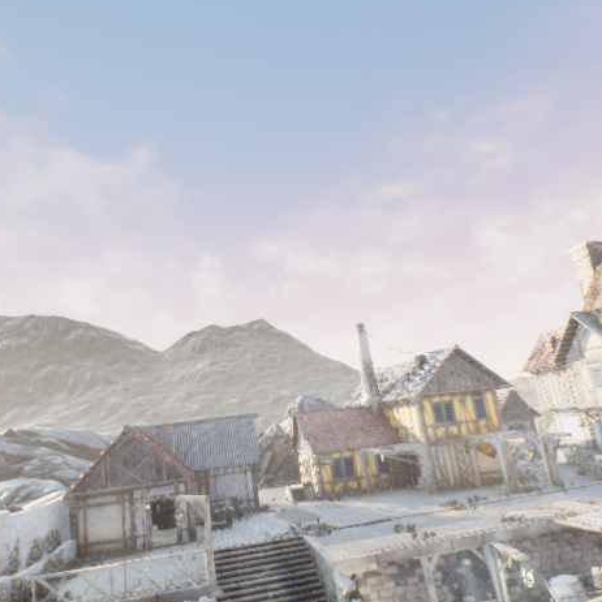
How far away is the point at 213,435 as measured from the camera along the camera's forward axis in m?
26.5

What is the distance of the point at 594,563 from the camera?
17794mm

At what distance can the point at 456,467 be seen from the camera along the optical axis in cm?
2680

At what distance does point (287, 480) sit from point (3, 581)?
80.0 feet

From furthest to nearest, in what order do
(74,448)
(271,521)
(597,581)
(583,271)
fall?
(74,448) > (583,271) > (271,521) > (597,581)

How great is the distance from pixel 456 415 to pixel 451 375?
255 centimetres

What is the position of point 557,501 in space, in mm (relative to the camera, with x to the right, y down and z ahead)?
(12517, 10087, 21213)

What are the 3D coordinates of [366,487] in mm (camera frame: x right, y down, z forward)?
(4345, 12882, 27755)

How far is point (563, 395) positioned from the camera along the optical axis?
104 feet

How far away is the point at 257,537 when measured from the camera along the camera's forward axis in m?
19.1

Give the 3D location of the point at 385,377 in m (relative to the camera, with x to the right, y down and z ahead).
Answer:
(6.80, 6.66, 35.23)

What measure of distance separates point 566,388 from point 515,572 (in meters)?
18.4

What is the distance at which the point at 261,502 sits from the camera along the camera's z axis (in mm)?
27651

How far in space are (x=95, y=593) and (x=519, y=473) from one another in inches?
1004

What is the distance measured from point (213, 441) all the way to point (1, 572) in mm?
14065

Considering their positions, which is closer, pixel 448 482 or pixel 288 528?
pixel 288 528

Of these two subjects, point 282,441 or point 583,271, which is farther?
point 282,441

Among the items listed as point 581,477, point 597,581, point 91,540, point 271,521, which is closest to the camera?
point 597,581

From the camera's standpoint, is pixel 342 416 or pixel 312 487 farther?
pixel 342 416

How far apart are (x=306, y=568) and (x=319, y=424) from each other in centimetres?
1270

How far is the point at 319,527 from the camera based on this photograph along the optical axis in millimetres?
19859

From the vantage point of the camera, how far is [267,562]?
17301 mm

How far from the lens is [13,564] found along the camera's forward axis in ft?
44.8
